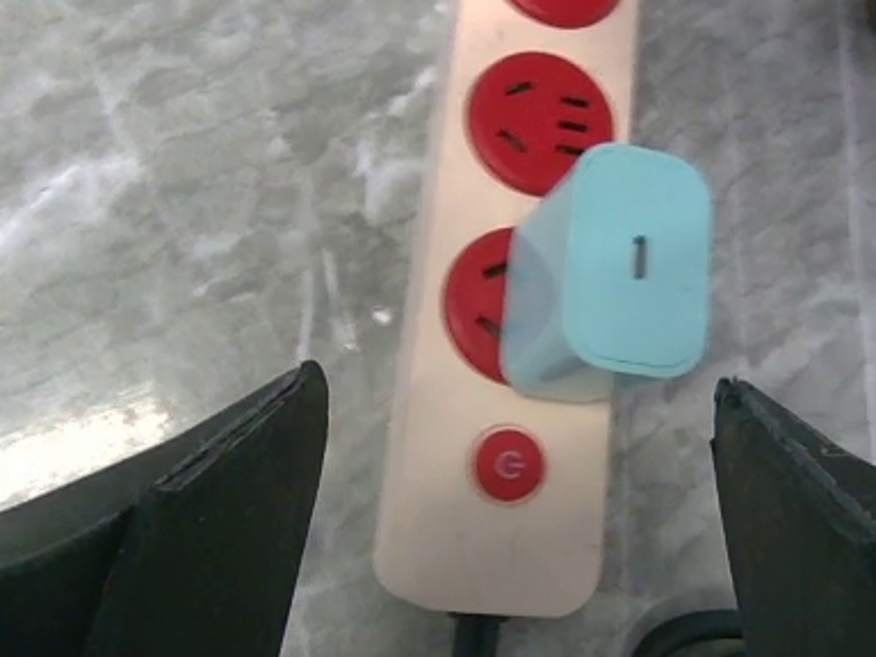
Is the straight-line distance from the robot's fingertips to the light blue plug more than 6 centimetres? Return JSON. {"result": false}
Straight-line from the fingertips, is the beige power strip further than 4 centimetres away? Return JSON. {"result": true}
